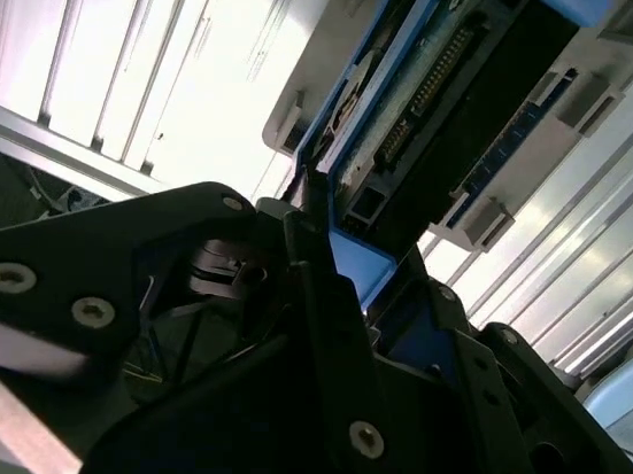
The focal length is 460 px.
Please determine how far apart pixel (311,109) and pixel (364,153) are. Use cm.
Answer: 21.0
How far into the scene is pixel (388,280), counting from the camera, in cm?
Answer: 13.8
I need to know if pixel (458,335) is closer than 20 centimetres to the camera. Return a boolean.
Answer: true
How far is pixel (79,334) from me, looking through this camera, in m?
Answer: 0.062
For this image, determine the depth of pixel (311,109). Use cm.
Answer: 33.1
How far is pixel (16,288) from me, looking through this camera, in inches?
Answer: 2.5
